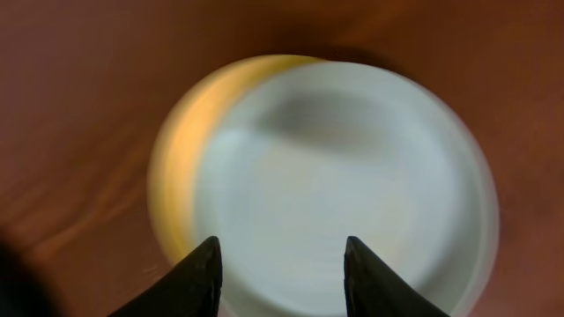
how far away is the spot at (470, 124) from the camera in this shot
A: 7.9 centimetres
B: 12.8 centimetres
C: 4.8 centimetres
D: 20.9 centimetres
D
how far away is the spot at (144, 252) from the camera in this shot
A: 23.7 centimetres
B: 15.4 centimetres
A
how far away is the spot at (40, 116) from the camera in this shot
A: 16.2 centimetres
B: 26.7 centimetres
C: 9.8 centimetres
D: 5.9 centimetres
B
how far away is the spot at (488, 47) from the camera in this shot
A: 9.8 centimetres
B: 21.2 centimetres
B
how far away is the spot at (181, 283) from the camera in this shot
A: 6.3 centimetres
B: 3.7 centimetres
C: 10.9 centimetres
A
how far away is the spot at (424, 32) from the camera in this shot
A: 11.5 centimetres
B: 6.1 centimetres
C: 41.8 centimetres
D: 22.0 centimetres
D
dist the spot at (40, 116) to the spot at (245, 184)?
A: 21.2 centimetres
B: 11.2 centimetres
A
